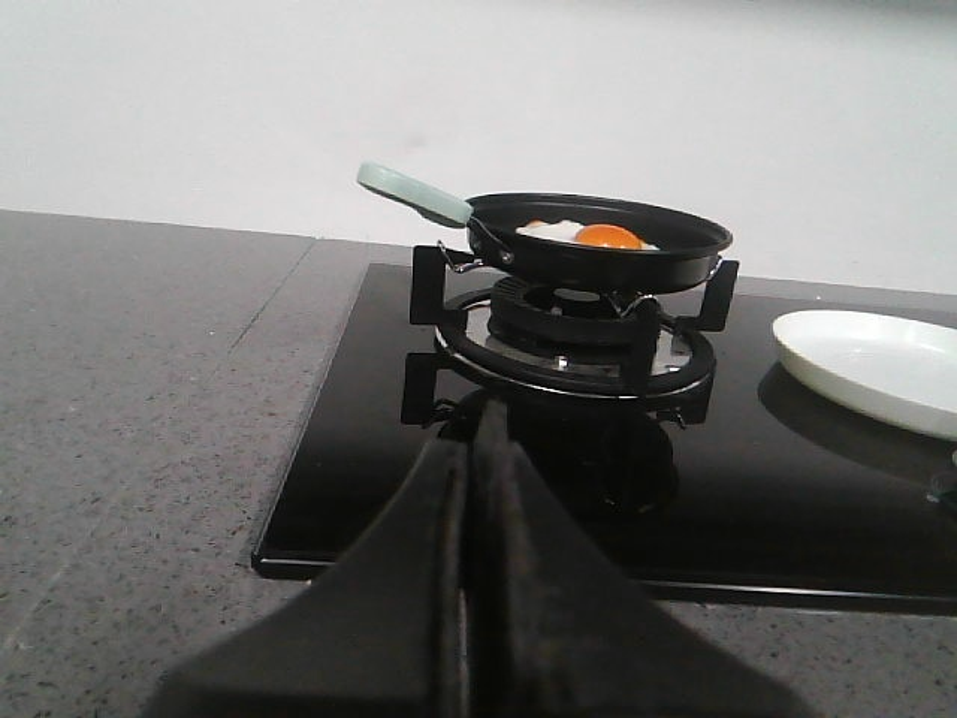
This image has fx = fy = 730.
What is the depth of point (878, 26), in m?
0.674
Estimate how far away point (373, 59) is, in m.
0.662
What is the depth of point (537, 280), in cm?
39.5
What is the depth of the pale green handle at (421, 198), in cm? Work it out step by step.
Actual size: about 6.1 cm
Edge pixels: (360, 172), (468, 219)
Size in the image = sqrt((468 - 360)^2 + (219 - 172)^2) = 118 px
Depth = focal length * actual size / size in the image = 730 * 6.1 / 118 = 37.7 cm
